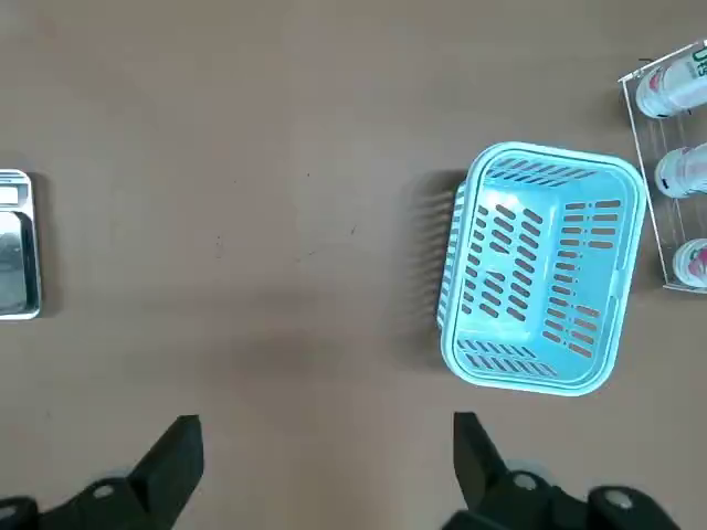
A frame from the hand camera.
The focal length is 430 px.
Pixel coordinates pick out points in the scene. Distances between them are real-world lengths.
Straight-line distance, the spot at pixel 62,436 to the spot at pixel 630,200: eighty-two centimetres.
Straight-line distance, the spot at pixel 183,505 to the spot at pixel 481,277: fifty-five centimetres.
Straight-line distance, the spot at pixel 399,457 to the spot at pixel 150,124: sixty centimetres.
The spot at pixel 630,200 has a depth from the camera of forty-seven centimetres.
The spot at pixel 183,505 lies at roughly twelve centimetres from the camera.
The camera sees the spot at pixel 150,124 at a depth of sixty centimetres.
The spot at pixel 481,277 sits sixty-two centimetres from the camera.
